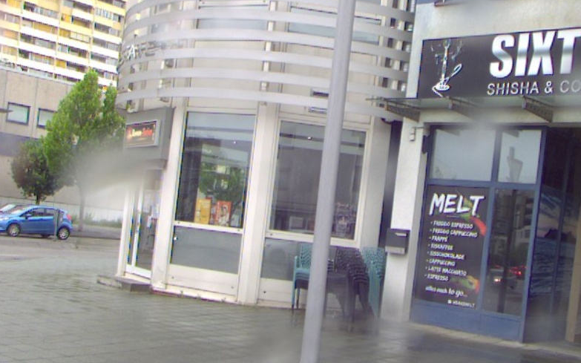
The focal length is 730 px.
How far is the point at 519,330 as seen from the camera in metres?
10.4

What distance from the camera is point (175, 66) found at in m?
13.6

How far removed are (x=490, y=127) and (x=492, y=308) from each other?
263 centimetres

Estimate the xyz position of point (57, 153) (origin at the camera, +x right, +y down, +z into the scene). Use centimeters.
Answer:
(-1369, -156, 4351)

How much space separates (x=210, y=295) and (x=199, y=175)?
589 centimetres

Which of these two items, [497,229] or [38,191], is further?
[38,191]

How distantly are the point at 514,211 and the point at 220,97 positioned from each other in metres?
5.06

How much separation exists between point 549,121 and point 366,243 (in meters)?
3.70

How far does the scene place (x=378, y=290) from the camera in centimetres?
1169

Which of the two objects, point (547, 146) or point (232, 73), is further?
point (232, 73)

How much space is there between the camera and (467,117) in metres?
11.2

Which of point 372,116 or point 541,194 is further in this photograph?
point 372,116

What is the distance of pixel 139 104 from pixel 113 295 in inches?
158

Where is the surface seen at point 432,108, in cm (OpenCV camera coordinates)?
(223, -110, 1159)

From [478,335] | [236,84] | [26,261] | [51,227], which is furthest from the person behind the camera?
[51,227]

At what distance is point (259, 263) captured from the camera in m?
12.4

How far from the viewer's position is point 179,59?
1286 cm

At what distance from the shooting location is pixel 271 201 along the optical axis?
12493 mm

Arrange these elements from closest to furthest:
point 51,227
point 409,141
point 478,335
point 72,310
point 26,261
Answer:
point 72,310 → point 478,335 → point 409,141 → point 26,261 → point 51,227

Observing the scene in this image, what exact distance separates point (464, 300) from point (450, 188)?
1707mm

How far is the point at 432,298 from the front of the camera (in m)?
11.4

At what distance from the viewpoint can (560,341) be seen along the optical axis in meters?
11.4

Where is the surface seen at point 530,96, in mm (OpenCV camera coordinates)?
(3110, -1052, 9567)
